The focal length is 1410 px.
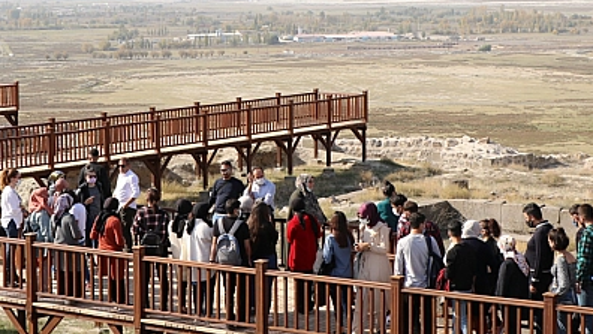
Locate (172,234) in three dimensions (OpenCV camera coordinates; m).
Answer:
(-1.42, 0.77, 16.17)

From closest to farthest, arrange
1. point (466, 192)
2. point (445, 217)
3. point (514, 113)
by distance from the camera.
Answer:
1. point (445, 217)
2. point (466, 192)
3. point (514, 113)

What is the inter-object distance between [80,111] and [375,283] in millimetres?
59828

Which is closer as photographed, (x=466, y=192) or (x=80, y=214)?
(x=80, y=214)

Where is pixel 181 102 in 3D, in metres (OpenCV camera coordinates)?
(-6.33, -3.56, 77.69)

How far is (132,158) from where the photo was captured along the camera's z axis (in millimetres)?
29830

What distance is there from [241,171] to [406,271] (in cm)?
2119

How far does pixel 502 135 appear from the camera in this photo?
2418 inches

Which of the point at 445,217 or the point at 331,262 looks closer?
the point at 331,262

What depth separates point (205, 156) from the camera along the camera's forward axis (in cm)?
3264

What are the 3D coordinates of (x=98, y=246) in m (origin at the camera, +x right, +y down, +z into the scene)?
(-2.31, 0.93, 16.41)

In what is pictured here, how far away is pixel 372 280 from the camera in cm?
1492

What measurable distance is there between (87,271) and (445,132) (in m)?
46.0

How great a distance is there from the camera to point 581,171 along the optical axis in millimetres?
41300

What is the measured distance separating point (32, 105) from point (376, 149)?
35949 millimetres

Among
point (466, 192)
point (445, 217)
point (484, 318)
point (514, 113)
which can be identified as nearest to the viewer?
point (484, 318)

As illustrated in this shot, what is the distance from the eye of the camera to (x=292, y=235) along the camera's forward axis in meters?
15.4

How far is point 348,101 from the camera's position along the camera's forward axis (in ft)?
124

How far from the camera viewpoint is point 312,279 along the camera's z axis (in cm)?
1458

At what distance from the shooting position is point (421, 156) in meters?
44.5

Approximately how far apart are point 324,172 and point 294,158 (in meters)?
2.59

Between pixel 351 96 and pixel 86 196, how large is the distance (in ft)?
67.0
